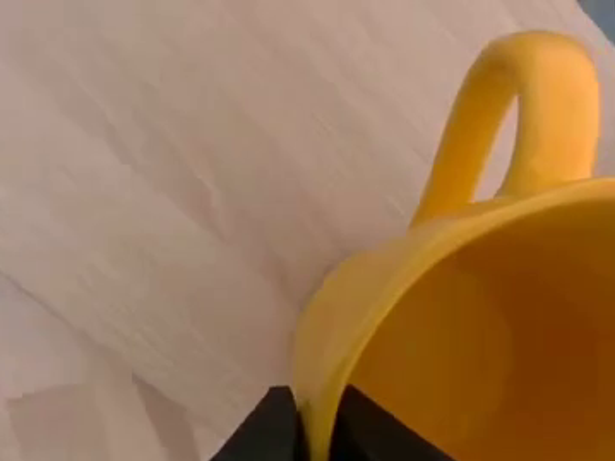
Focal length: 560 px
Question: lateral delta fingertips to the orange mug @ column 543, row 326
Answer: 62 millimetres right.

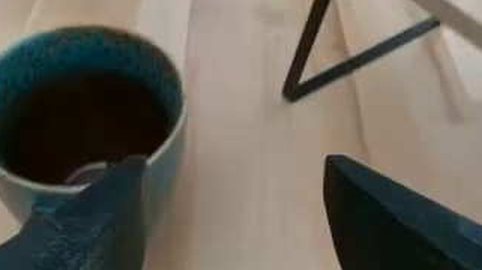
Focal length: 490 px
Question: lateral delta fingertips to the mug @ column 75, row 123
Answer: 83 millimetres left.

